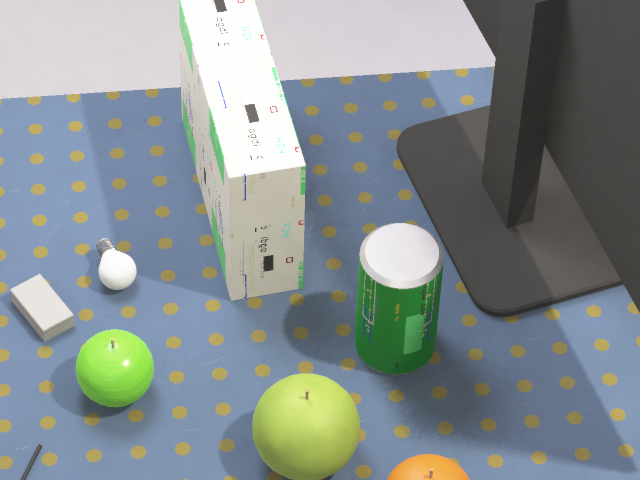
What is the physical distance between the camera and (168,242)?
197.4cm

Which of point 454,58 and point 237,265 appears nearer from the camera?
point 237,265

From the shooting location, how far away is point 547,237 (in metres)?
1.973

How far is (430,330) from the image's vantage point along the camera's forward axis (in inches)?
73.25

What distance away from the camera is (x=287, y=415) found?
1.774 metres

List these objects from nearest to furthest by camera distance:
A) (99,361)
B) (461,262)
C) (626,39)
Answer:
(626,39) < (99,361) < (461,262)

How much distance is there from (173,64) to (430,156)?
3.926 feet

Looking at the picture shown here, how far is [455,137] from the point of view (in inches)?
80.41

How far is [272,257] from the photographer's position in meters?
1.903

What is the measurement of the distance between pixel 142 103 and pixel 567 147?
41.8 centimetres

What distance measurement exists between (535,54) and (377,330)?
251 millimetres

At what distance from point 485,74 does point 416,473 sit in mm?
485

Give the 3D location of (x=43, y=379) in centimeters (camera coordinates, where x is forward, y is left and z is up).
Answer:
(188.1, 22.4, -11.3)

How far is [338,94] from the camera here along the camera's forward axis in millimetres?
2086

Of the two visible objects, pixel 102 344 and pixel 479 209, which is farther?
pixel 479 209

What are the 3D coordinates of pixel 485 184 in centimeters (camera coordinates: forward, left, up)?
(200.2, -14.2, 4.8)

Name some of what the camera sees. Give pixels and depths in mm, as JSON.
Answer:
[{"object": "box", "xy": [242, 146], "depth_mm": 1833}, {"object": "can", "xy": [398, 298], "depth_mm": 1808}]

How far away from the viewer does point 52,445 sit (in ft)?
6.040
